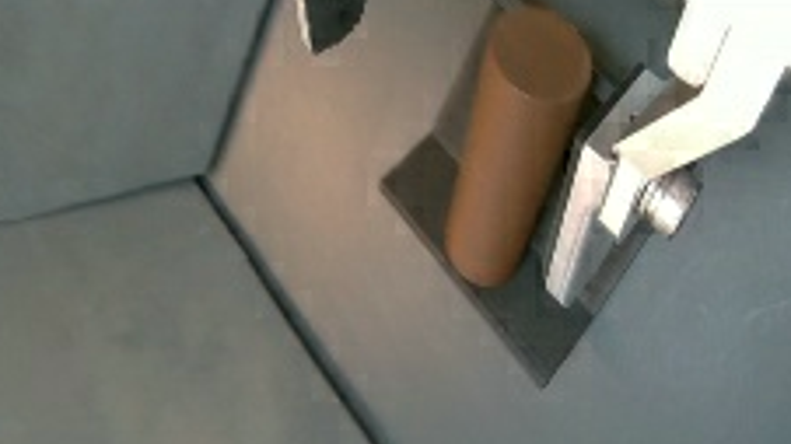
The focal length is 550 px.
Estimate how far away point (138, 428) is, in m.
0.360
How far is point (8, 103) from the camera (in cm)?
38.0
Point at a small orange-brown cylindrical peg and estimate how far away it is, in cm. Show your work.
Position in the image: (537, 68)
Endpoints: (467, 136), (559, 159)
Size in the image = √((559 − 467)² + (159 − 136)²) = 95 px
Real size ≈ 3.8 cm
Distance = focal length × real size / size in the image = 550 × 3.8 / 95 = 22.0 cm
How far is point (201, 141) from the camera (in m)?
0.411
